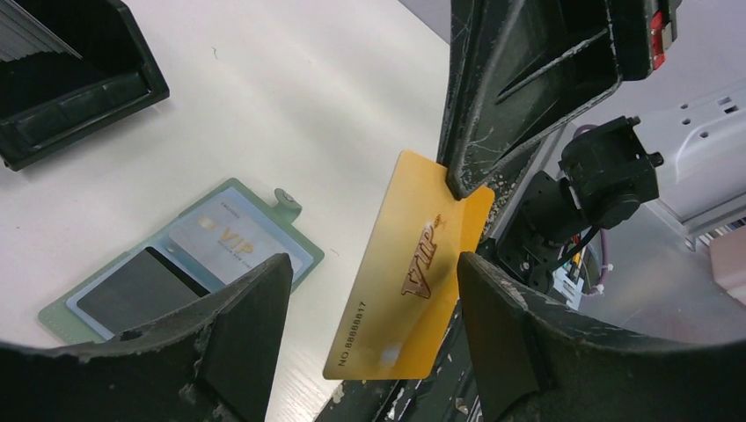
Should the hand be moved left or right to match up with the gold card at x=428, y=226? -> That's right.
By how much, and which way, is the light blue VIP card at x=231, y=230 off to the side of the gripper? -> I'd say 110 millimetres to the left.
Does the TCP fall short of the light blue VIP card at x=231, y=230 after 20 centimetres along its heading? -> no
